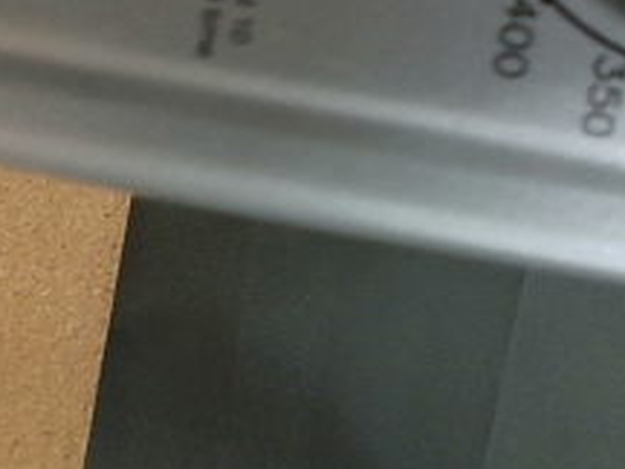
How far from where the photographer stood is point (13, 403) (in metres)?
0.364

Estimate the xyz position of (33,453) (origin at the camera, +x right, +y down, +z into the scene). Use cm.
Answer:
(-12.2, 9.5, 39.4)

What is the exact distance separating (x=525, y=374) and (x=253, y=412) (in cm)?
13.4

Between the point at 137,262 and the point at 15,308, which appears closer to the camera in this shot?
the point at 15,308

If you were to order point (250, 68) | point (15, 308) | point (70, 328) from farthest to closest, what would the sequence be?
point (70, 328)
point (15, 308)
point (250, 68)

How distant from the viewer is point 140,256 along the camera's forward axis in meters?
0.445

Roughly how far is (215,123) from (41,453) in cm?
36.9

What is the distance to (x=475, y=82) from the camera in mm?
69

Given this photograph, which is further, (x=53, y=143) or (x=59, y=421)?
(x=59, y=421)

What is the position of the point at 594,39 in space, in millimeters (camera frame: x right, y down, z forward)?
(22, -15, 68)

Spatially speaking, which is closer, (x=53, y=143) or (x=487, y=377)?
(x=53, y=143)

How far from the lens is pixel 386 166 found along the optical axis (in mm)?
70

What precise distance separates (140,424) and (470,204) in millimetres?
412

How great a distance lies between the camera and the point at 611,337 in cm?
40.4

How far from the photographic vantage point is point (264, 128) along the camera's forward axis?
0.070 metres

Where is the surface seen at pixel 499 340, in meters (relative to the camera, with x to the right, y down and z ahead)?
(0.087, 0.049, 0.414)

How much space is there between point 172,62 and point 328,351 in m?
0.369

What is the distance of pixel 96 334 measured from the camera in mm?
436

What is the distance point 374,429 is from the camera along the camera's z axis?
1.421 ft

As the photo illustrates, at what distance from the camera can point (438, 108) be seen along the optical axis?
0.069 m

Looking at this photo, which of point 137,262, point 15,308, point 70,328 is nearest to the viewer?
point 15,308

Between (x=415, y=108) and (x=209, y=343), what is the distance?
0.385 meters
